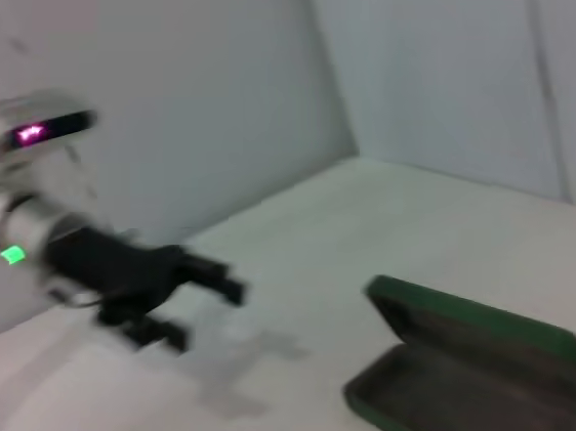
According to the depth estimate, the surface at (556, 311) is 478 millimetres from the camera.
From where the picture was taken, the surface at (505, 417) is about 377 millimetres away.
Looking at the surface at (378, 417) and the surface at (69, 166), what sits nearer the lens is the surface at (378, 417).
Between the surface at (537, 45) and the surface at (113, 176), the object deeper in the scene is the surface at (113, 176).
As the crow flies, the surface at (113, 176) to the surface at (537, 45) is 527 millimetres.
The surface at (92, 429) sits 551 millimetres from the camera.
